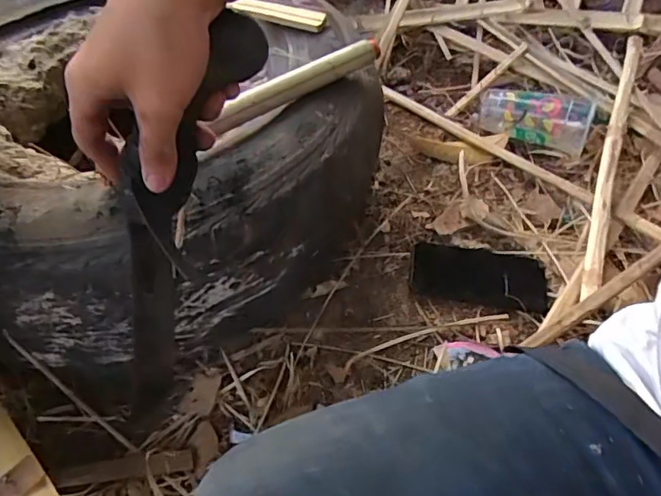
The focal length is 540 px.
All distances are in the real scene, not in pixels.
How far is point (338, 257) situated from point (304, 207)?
0.605ft

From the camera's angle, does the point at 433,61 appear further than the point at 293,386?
Yes

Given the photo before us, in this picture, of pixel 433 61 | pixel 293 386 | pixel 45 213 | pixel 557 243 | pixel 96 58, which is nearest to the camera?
pixel 96 58

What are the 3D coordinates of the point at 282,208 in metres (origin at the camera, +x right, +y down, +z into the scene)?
(-0.041, -0.034, 0.464)

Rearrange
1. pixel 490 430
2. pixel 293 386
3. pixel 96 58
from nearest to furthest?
pixel 96 58, pixel 490 430, pixel 293 386

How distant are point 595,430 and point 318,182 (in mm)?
289

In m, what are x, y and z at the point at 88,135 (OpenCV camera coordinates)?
(-0.142, -0.066, 0.316)

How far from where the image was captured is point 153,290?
421 millimetres

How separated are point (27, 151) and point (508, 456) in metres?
0.539

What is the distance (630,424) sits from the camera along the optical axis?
0.368 meters

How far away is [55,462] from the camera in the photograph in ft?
1.647

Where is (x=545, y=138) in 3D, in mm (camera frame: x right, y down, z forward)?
(314, -160, 803)

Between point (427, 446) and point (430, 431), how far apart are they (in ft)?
0.038

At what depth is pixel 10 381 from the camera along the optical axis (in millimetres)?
546

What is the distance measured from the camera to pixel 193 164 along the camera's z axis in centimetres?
34.9

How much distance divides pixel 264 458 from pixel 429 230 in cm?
40.7

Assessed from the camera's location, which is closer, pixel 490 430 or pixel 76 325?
pixel 490 430

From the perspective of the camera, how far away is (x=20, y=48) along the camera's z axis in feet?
2.200

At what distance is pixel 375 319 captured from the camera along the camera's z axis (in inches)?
24.05

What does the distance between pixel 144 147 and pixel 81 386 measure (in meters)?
0.337

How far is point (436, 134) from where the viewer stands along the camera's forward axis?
837 mm

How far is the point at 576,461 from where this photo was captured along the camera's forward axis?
357 millimetres
